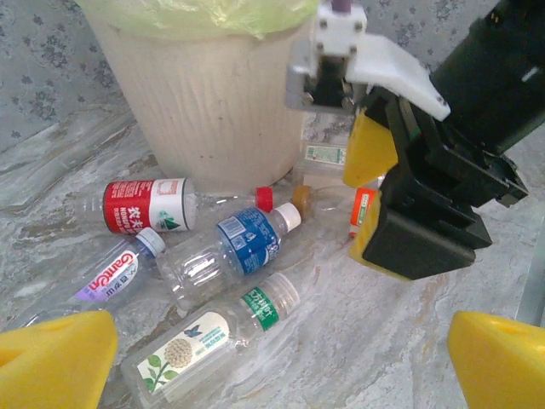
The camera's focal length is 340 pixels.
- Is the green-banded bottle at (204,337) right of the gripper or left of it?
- Left.
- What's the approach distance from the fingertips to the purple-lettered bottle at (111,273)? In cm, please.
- 19.7 cm.
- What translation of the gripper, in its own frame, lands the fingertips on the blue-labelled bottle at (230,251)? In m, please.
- Left 0.051 m / down 0.117 m / forward 0.216 m.
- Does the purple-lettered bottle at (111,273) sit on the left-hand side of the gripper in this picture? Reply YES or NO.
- YES.
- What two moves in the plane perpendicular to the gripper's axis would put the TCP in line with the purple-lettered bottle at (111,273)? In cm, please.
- Left 16.7 cm / down 13.0 cm.
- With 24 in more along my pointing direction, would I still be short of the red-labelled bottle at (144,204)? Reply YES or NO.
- NO.
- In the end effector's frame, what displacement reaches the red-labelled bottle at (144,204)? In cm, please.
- Left 15.2 cm / down 8.9 cm / forward 26.6 cm.
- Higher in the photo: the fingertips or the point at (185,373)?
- The fingertips.
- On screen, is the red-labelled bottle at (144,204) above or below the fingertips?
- Above.
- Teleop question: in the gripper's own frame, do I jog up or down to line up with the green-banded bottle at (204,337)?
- Down.
